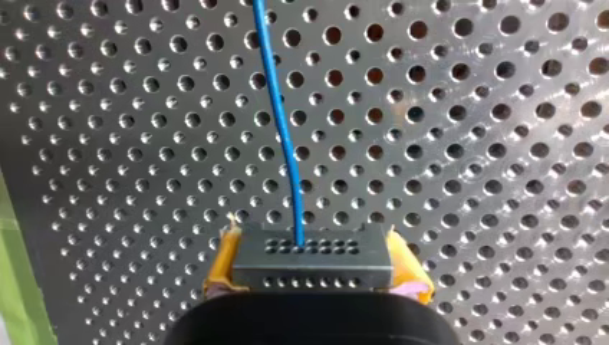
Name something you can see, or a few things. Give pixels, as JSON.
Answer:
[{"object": "connector", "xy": [312, 250]}, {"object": "blue cable", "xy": [280, 122]}]

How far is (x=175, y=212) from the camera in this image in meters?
0.269

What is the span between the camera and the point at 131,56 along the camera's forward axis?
23.2cm

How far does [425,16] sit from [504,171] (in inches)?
3.48

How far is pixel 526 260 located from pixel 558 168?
0.055 meters

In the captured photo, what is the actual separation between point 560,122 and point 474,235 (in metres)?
0.072

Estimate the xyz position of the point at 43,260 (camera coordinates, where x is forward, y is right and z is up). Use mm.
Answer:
(304, -184, -53)

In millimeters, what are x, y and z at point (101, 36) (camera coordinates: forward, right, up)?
(230, -109, 78)

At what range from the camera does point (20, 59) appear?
0.244 meters

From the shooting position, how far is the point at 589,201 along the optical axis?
22.5 cm

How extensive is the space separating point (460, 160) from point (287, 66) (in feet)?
0.332

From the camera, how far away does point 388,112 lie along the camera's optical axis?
8.72 inches

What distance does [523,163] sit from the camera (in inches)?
8.69

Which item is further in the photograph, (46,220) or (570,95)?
(46,220)

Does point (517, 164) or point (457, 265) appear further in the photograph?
point (457, 265)

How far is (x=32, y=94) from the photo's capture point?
0.251 metres

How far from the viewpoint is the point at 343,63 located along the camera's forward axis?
0.706 feet
